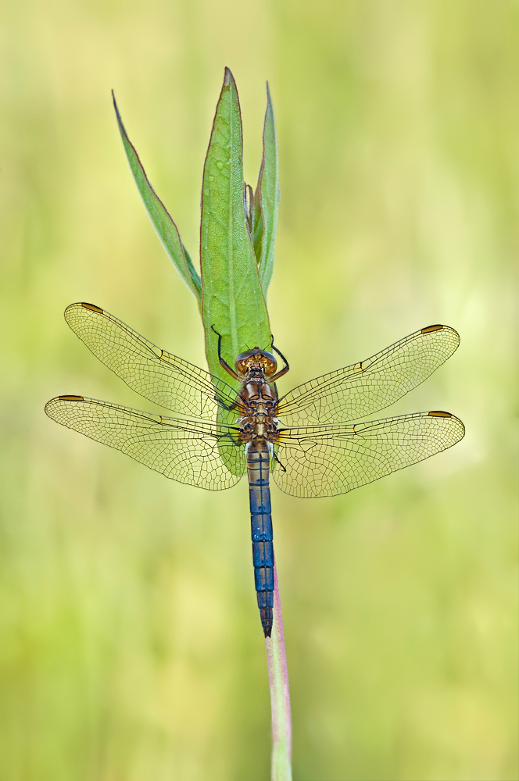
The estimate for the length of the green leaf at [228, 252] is 0.05 metres.
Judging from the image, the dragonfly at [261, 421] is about 0.07 metres long.
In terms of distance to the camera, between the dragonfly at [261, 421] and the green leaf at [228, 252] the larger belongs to the dragonfly.
